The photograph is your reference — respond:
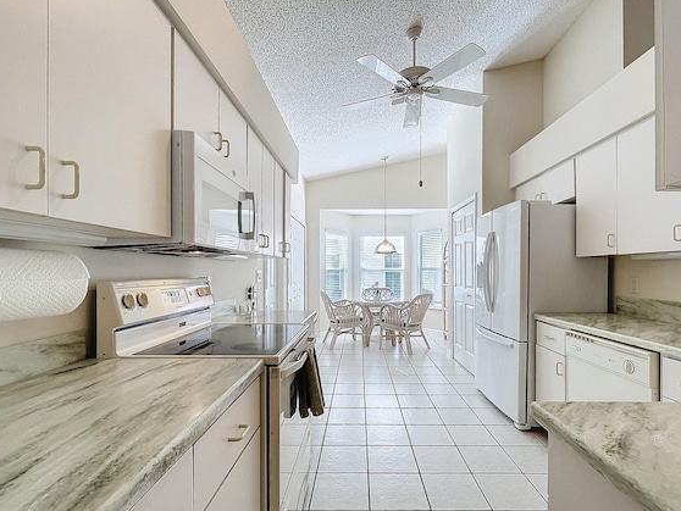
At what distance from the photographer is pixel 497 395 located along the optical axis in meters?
3.24

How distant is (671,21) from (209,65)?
1.46 m

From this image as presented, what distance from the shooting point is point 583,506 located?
2.34 feet

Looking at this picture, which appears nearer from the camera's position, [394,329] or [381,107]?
[381,107]

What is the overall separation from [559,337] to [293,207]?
431 centimetres

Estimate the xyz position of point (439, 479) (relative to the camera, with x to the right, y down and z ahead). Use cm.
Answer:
(56, 126, 223)

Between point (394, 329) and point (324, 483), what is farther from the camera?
point (394, 329)

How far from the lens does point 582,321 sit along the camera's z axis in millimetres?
2460

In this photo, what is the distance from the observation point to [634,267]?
2748mm

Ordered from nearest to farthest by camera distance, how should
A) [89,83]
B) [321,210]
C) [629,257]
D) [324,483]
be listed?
1. [89,83]
2. [324,483]
3. [629,257]
4. [321,210]

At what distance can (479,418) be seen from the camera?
314 centimetres

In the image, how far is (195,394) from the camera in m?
1.00

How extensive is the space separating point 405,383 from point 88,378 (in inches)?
137

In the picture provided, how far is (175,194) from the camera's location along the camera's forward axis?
1.40m

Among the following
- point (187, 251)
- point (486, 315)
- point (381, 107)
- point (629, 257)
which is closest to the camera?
point (187, 251)

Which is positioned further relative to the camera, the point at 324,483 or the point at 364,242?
the point at 364,242

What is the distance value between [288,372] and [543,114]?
396cm

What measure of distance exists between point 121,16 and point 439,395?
3622 millimetres

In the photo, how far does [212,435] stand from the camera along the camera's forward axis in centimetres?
95

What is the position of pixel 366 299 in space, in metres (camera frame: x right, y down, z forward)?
(0.49, 0.81, 7.38)

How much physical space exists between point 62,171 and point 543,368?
2.92m

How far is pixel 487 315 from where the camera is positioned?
11.3 ft

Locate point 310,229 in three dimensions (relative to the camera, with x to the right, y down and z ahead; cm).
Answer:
(-53, -46, 746)
